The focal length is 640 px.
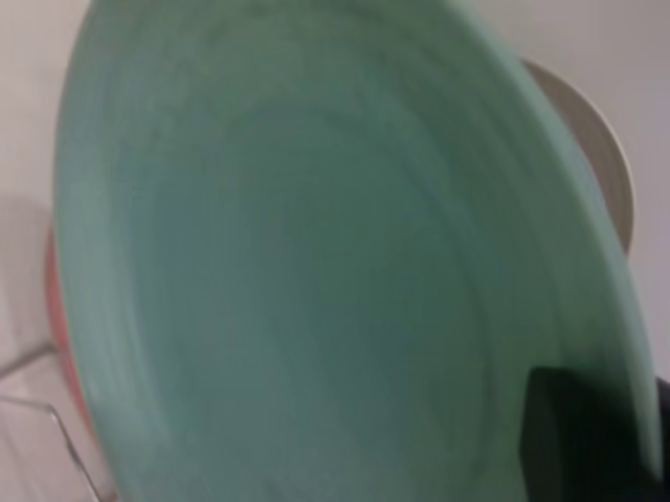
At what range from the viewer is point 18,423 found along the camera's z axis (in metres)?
0.312

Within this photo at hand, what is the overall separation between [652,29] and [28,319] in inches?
17.11

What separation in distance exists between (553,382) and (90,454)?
11.02 inches

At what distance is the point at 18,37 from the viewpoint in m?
0.349

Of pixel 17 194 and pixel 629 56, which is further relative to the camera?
pixel 629 56

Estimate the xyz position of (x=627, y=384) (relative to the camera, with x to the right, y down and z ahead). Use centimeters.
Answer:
(5.4, 2.3, 11.7)

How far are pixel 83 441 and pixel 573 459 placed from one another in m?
0.293

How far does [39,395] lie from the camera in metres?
0.321

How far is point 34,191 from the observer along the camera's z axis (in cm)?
33.8

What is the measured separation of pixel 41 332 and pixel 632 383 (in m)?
0.290

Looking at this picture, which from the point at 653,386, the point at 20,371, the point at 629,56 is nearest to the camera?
the point at 653,386

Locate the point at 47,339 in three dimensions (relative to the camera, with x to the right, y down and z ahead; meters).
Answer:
(-0.143, 0.042, 0.327)

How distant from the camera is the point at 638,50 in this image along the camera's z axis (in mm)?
440

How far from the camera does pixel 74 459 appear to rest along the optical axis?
325mm

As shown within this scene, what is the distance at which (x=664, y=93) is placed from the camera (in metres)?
0.435

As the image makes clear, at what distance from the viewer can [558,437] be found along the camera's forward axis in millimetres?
97

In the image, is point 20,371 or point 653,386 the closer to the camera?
point 653,386

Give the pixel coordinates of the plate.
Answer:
[314,272]
